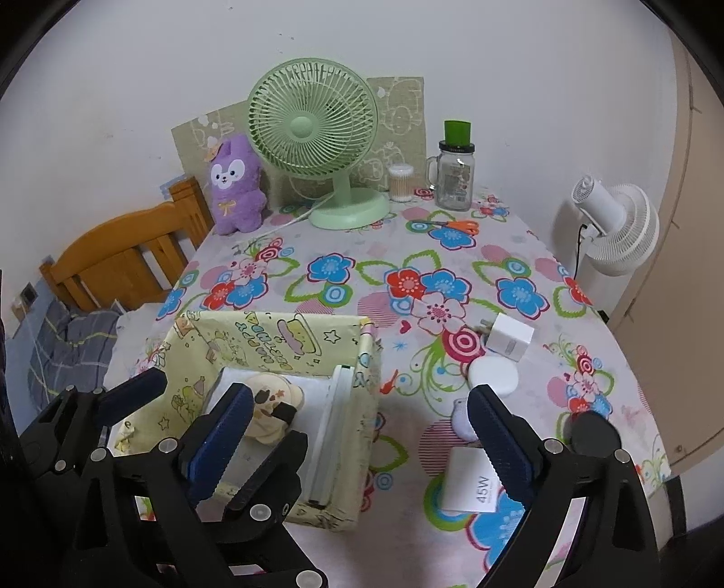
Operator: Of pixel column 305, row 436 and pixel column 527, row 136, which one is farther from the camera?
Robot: pixel column 527, row 136
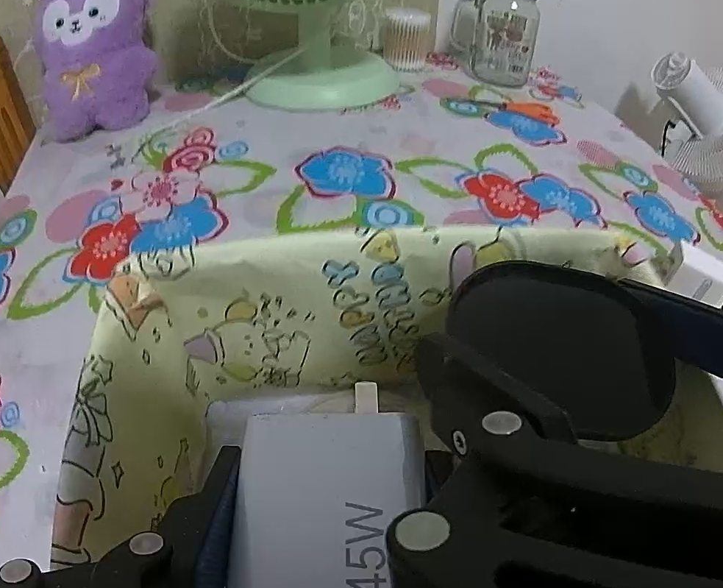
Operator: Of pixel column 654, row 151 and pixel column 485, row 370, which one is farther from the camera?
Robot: pixel column 654, row 151
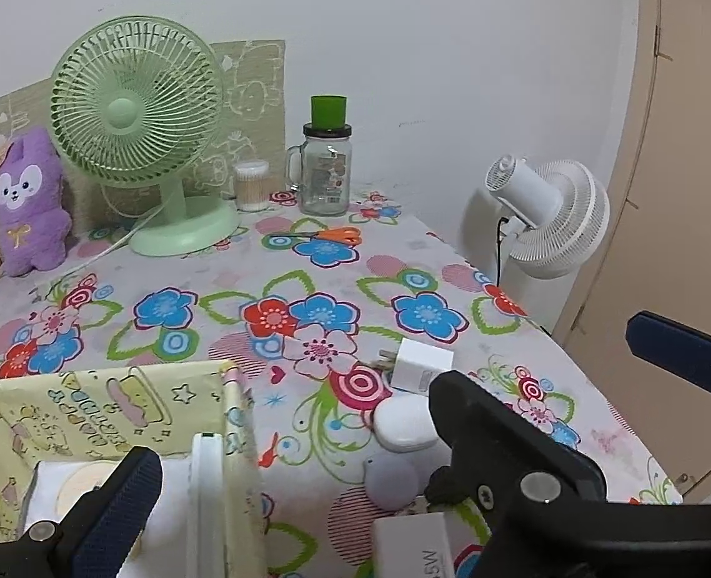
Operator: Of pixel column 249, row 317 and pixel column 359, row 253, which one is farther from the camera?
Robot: pixel column 359, row 253
